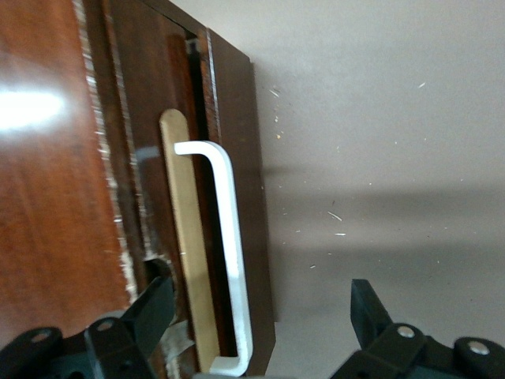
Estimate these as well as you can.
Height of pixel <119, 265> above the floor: 20.7 centimeters
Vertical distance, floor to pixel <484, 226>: 0.0 centimeters
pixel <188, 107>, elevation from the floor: 13.2 centimeters
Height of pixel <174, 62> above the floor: 14.2 centimeters
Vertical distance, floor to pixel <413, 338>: 23.8 centimeters
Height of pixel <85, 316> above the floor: 20.8 centimeters
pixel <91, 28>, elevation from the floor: 20.2 centimeters
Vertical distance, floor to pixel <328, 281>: 0.0 centimeters
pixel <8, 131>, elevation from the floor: 20.7 centimeters
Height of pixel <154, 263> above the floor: 19.1 centimeters
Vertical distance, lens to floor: 32.6 centimeters
